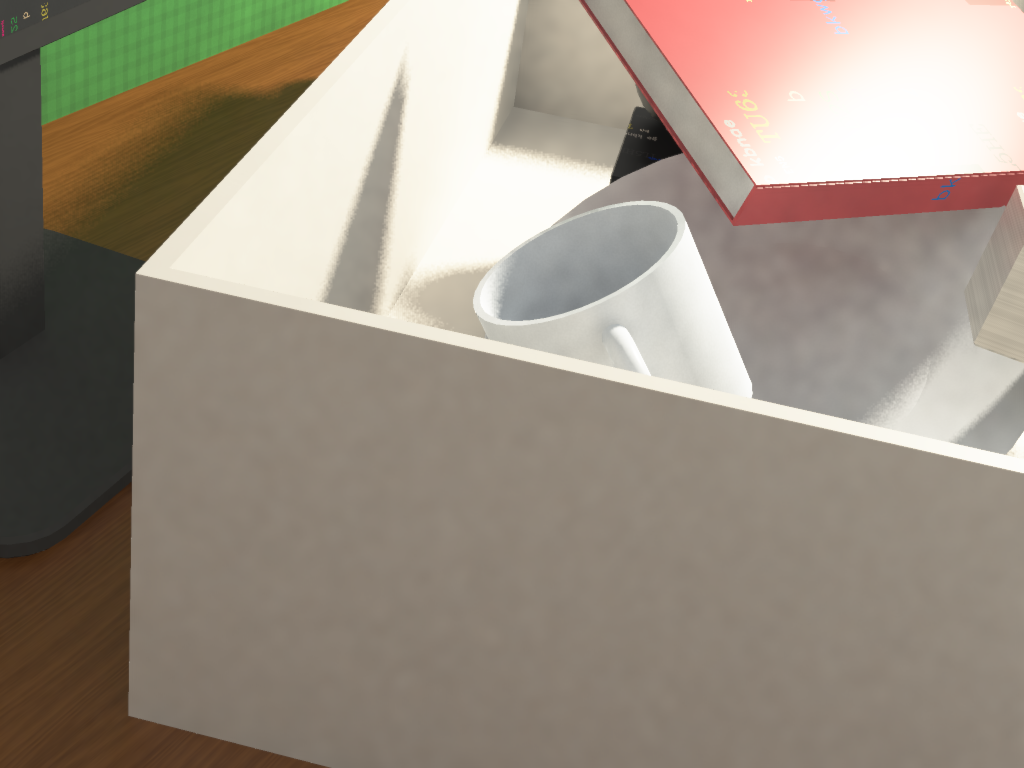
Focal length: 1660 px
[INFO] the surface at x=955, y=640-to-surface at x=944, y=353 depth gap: 25 centimeters
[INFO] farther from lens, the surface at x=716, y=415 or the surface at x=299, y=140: The surface at x=299, y=140
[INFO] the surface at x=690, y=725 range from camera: 51 centimeters
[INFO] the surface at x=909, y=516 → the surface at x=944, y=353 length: 28 centimeters
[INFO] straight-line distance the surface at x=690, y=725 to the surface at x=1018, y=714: 10 centimeters
